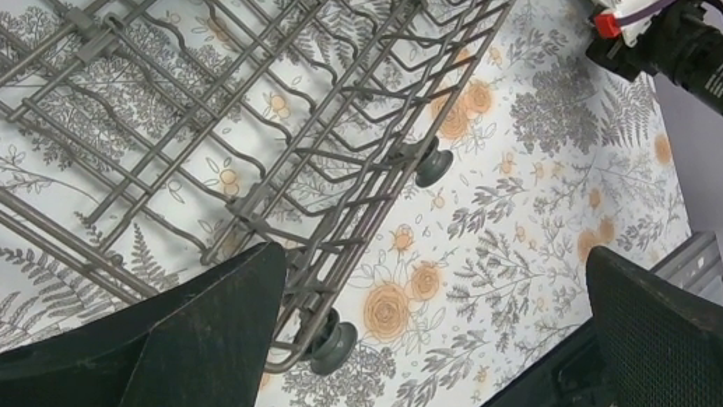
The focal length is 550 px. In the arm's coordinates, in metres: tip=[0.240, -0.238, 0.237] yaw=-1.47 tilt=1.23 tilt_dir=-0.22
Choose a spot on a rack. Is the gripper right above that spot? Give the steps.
Rack: at (274, 108)
Going straight down, the gripper lands at: (174, 285)
Offset right in the image ≈ 0.047 m
Offset up in the image ≈ 0.116 m
Image right, in the arm's axes = (cos(yaw), sin(yaw)) = (cos(-1.47), sin(-1.47)) = (0.101, -0.995)
Image up, in the arm's axes = (-sin(yaw), cos(yaw)) = (0.995, 0.101)
Move = offset right × image right + offset up × image up = 0.047 × (0.101, -0.995) + 0.116 × (0.995, 0.101) = (0.120, -0.035) m
Target = tip + move = (0.240, -0.238) + (0.120, -0.035) = (0.360, -0.273) m
Length of the move = √(0.120² + (-0.035)²) = 0.125 m
Lined up (within 0.02 m)? 0.125 ≥ 0.02, so no
